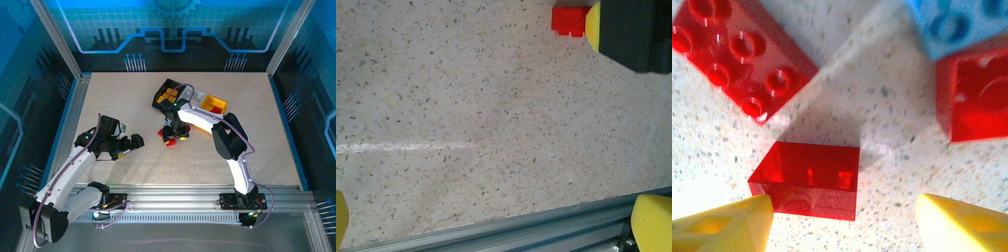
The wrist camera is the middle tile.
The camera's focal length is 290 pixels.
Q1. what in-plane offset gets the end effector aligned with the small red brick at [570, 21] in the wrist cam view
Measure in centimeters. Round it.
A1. Right by 7 cm; up by 2 cm.

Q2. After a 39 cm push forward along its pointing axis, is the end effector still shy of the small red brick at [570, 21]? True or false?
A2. False.

